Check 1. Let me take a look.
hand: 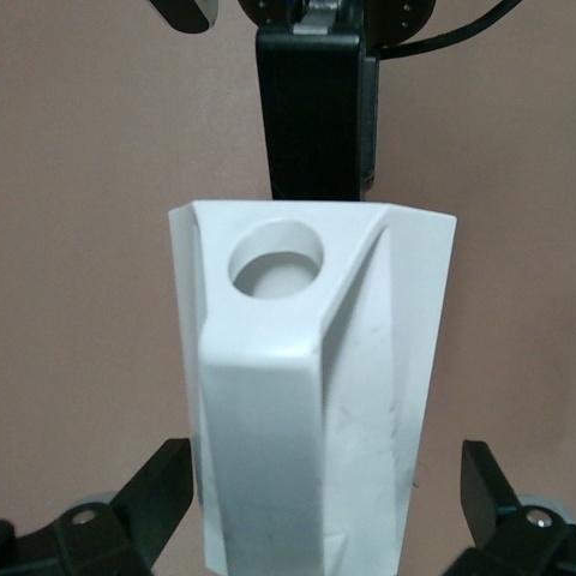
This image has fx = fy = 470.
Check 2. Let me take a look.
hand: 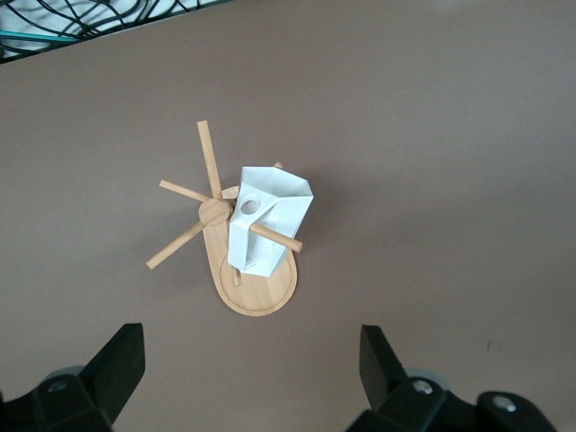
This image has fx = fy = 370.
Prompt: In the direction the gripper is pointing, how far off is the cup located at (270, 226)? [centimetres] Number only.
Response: 21

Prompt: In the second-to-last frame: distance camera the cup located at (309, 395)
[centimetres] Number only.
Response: 11

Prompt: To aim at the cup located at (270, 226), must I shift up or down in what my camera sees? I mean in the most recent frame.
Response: up

